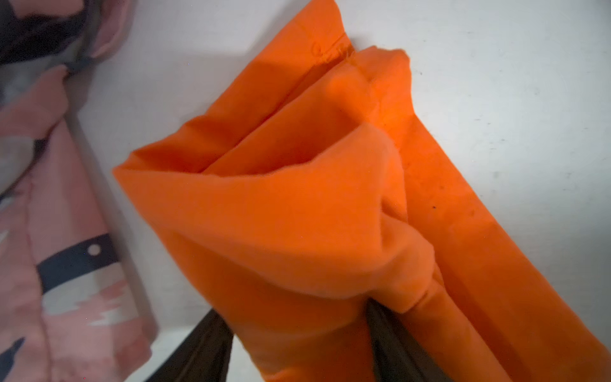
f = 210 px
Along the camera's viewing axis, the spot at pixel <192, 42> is 9.3 cm out.
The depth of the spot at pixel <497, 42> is 11.4 cm.
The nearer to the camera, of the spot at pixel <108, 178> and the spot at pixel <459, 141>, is the spot at pixel <108, 178>.
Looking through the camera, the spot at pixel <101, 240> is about 8.9 cm away.
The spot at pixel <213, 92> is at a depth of 9.6 cm.
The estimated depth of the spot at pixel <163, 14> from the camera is 9.1 cm.
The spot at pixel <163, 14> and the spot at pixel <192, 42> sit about 1.5 cm from each other.
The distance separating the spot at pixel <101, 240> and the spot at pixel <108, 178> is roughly 2.5 cm.
